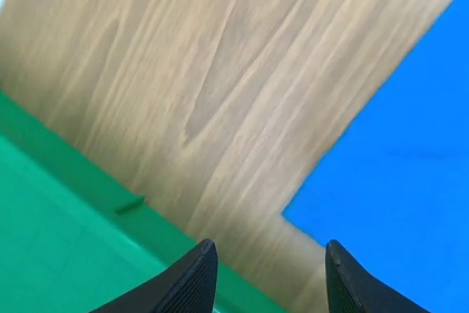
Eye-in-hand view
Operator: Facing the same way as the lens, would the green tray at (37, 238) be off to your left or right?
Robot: left
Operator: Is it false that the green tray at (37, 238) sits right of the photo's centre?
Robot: yes
